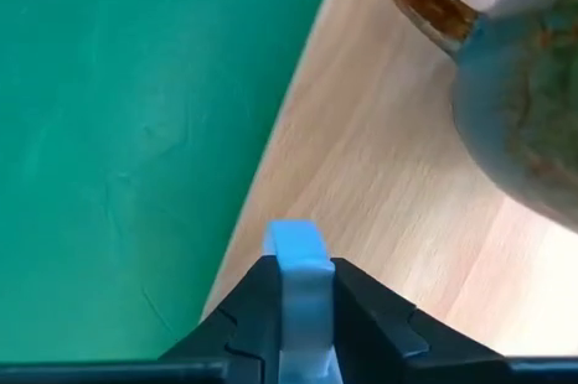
To reach the shelf board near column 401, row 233, the hand has to go right.
The shelf board lies at roughly 18.0 centimeters from the camera.
